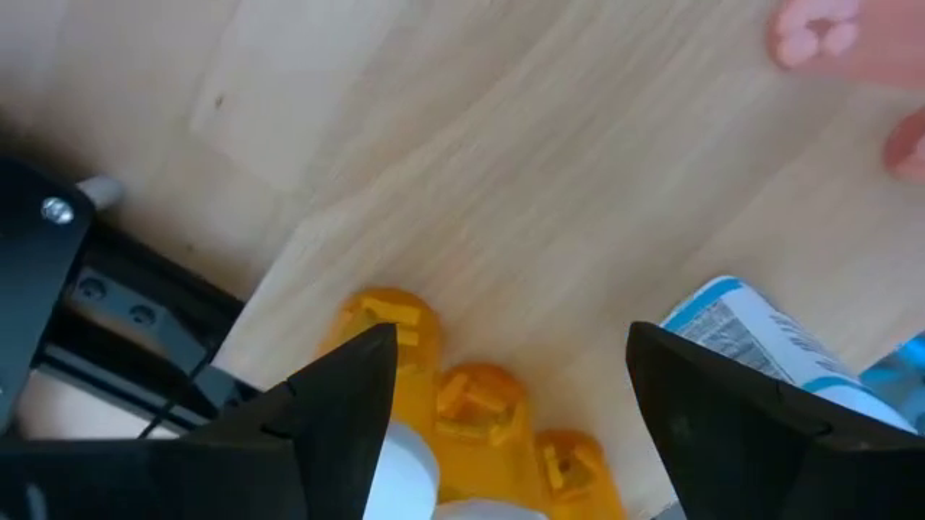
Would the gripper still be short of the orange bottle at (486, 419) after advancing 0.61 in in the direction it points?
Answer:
Yes.
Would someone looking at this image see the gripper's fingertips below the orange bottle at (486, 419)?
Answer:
No.
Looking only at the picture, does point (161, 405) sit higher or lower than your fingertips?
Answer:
Lower.
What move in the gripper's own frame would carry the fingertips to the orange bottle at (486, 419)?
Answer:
Left 0.1 in, down 1.9 in and forward 1.4 in.
